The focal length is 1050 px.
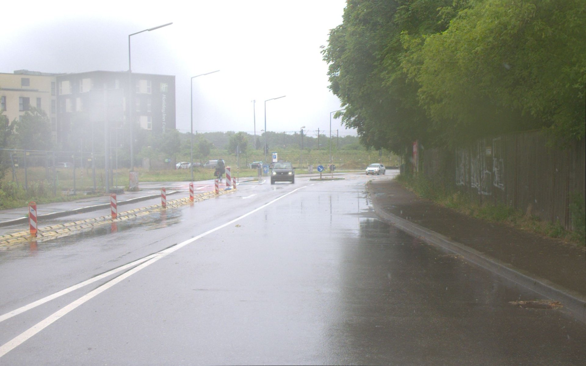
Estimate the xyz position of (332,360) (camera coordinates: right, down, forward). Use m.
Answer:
(0.33, 1.42, 8.29)

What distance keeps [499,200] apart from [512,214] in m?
3.53

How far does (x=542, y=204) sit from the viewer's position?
75.1 ft

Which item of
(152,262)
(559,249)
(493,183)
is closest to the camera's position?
(152,262)

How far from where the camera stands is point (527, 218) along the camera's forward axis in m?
22.5

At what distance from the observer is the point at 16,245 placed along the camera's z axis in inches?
791

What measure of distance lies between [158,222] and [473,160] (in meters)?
10.2

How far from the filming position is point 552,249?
54.5ft

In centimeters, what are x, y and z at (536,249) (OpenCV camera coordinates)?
(402, 113, 1712)

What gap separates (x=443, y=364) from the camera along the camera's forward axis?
7.94m

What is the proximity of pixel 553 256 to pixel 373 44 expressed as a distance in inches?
446

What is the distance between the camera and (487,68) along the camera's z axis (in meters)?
15.7

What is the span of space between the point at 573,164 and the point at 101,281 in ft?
36.4

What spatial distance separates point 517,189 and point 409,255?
4383 centimetres

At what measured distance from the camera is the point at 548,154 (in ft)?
73.6

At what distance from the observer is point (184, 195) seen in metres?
42.7

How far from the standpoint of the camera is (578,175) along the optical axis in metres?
20.3

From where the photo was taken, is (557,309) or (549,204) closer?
(557,309)

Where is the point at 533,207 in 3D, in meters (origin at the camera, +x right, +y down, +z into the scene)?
(5.45, 0.63, 23.49)

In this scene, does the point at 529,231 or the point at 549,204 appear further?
the point at 549,204

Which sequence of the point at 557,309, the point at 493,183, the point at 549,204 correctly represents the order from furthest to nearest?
the point at 493,183
the point at 549,204
the point at 557,309

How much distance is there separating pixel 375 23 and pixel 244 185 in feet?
90.3

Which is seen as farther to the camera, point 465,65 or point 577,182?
point 577,182
